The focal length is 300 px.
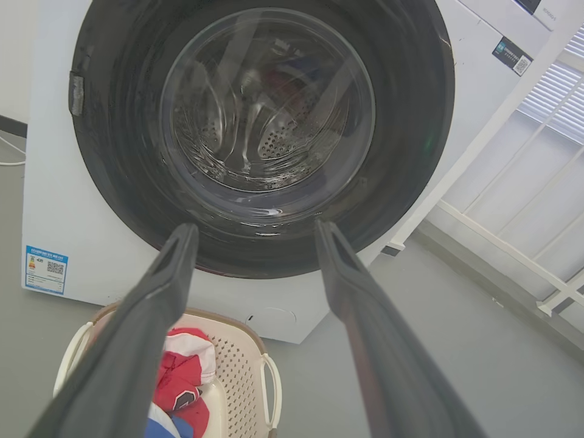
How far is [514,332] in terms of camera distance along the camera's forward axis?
4.782ft

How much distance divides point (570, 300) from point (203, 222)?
243.5 cm

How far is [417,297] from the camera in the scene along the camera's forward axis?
50.39 inches

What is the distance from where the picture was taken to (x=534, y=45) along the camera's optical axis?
0.41m

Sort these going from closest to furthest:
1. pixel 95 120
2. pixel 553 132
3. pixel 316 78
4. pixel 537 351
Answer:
pixel 95 120, pixel 316 78, pixel 537 351, pixel 553 132

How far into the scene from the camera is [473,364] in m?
1.10

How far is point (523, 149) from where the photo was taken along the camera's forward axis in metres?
1.80

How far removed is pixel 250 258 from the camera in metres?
0.51

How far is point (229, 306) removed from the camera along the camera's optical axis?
625 mm

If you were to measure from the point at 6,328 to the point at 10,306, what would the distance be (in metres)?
0.05

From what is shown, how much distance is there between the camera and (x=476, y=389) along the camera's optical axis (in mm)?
989

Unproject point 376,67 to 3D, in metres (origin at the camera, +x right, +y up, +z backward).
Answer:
(0.106, 0.191, -0.378)

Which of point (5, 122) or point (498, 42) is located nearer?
point (498, 42)

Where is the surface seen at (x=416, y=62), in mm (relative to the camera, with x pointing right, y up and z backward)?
(151, 190, -366)

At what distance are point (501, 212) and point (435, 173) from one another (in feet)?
6.01

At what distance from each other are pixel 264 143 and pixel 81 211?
31.2 cm

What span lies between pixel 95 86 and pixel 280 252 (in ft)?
1.15

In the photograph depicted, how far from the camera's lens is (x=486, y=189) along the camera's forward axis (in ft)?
6.36

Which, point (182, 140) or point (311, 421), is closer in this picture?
point (182, 140)

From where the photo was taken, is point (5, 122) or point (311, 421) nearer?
point (311, 421)

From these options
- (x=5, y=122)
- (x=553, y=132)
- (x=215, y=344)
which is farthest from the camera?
(x=553, y=132)

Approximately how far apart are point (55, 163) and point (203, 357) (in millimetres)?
404

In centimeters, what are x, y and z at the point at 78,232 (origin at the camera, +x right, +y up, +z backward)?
(-35.6, -2.3, -46.9)
